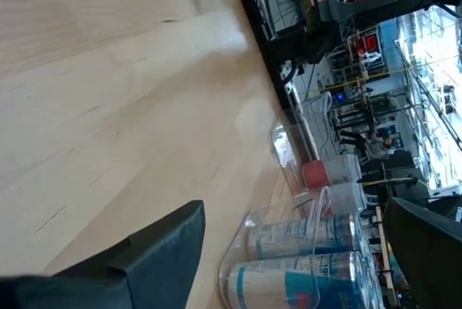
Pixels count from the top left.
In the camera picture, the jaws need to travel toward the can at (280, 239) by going down.
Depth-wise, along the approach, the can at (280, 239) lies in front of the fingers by 19.3 cm.
